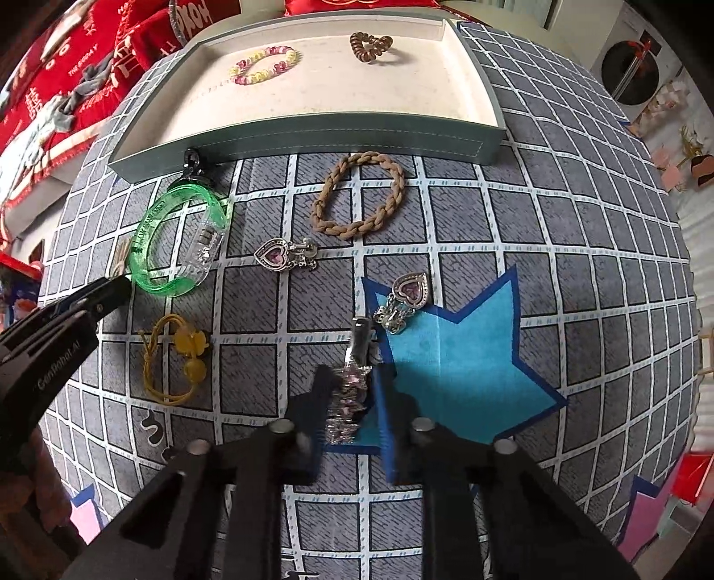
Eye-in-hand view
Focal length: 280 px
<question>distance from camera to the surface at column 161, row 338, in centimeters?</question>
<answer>~13.6 cm.</answer>
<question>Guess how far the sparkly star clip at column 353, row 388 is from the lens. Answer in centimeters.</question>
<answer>~12.0 cm.</answer>
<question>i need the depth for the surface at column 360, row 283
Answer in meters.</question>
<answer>~0.134 m.</answer>
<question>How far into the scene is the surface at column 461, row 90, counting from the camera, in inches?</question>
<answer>~6.1 in.</answer>
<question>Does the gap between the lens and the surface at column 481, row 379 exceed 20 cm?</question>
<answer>No.</answer>
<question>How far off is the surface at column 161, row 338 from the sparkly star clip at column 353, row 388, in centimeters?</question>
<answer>~11.7 cm.</answer>
